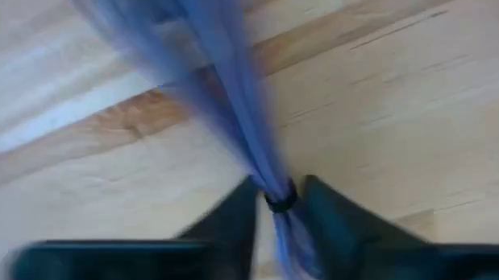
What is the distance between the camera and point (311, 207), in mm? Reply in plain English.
Point (311, 207) lies at roughly 83 mm from the camera.
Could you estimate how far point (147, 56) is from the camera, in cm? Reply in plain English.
Measured from the camera, point (147, 56) is 7.0 cm away.
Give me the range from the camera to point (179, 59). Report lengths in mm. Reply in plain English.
Measured from the camera, point (179, 59) is 71 mm away.
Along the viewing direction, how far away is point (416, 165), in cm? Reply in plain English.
The distance between the lens and point (416, 165) is 8.6 cm.
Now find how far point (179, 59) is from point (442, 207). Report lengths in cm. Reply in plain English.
The direct distance between point (442, 207) and point (179, 59) works out to 10.5 cm.
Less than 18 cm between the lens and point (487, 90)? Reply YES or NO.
YES.
